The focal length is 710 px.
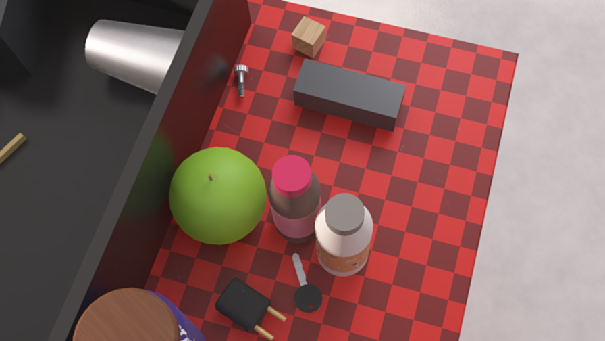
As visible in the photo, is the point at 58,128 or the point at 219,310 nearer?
the point at 219,310

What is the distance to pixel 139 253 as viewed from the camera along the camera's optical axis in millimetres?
591

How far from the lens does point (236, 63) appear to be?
2.332ft

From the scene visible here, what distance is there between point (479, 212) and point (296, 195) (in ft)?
0.636

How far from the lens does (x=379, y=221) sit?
64.3 cm

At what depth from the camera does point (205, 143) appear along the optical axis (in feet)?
2.226

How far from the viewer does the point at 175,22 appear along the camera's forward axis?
28.67 inches

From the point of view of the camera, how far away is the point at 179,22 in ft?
2.388

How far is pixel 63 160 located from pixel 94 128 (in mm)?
42

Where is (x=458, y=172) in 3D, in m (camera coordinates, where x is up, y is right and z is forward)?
(-0.002, 0.145, 0.658)

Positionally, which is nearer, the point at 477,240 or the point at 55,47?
the point at 477,240

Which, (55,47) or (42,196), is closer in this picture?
(42,196)

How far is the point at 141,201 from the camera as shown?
563mm

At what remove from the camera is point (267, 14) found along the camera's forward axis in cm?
73.1

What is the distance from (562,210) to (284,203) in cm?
100.3

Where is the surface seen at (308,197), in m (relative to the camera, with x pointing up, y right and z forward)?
(-0.021, 0.005, 0.556)

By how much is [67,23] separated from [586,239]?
42.00 inches

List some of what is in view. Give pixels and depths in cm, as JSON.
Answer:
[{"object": "key", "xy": [306, 290], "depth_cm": 61.8}, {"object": "bolt", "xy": [241, 73], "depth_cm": 69.5}, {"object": "block", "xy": [348, 95], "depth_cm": 65.8}, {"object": "bottle", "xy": [294, 198], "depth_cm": 55.0}]
